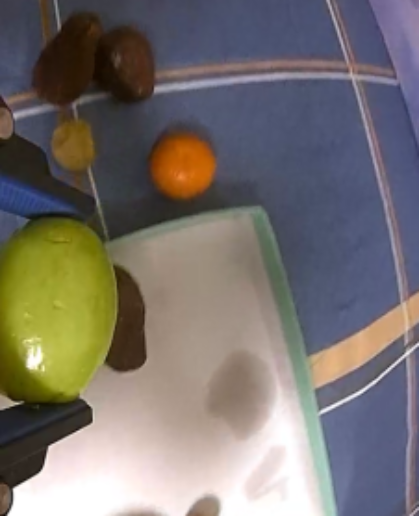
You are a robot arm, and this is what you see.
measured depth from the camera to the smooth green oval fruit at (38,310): 0.095 m.
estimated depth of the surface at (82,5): 0.219 m.
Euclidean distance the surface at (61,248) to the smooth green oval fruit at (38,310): 0.017 m.
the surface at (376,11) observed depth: 0.340 m.
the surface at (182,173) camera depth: 0.221 m.
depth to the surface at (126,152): 0.233 m.
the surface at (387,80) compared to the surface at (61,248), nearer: The surface at (61,248).
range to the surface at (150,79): 0.222 m.
